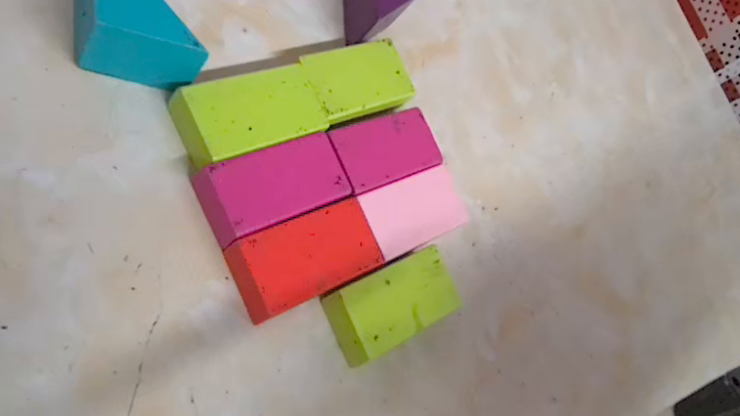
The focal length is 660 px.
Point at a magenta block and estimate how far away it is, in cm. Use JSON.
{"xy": [269, 187], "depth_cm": 25.8}
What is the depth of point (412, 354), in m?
0.29
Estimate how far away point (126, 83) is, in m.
0.25
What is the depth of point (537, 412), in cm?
32.4
